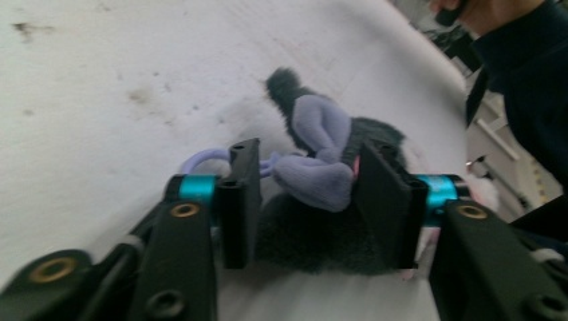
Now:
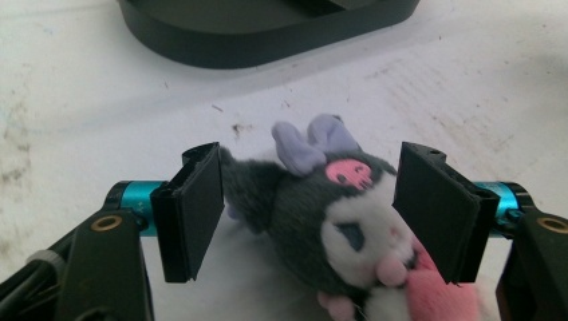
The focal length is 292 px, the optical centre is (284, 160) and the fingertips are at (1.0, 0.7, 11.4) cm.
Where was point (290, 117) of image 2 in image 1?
[112, 22]
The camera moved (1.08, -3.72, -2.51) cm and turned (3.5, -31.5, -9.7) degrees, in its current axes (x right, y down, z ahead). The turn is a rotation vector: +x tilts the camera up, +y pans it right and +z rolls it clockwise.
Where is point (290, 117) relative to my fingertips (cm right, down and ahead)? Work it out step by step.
Same point in image 1: (112, 22)
Lens distortion: small
Corrected for the turn = (112, 22) rotated by (-3.5, 31.5, 9.7) degrees = (310, 48)
Disparity in y = 48 − 117 = -69 px
Pixels from centre = 48 − 160 = -112 px
Depth = (focal length × move down − pixels from centre × move ahead) / disparity = (292 × (-3.72) − (-112) × (-2.51)) / (-69) = (-1086.24 − 281.12) / (-69) = -1367.36 / (-69) = 19.8 cm
Right of the camera = (x − centre x) × depth / focal length = (290 − 284) × 19.8 / 292 = 0.4 cm
Down from the camera = (y − centre y) × depth / focal length = (117 − 160) × 19.8 / 292 = -2.9 cm
From the fingertips = (right, down, depth) − fingertips = (0.4, -2.9, 19.8) − (1.0, 0.7, 11.4) = (-0.6, -3.6, 8.4) cm
Would the fingertips close on that exact spot? no
